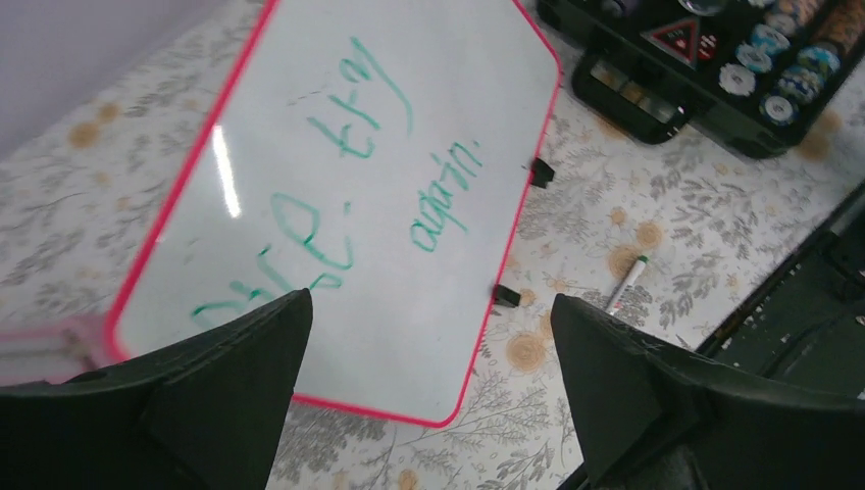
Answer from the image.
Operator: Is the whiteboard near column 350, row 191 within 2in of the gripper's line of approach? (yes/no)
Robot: No
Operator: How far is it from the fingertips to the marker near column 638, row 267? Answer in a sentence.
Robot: The gap between the jaw tips and the marker near column 638, row 267 is about 15.2in.
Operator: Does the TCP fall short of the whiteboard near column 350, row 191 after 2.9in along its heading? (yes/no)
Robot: Yes
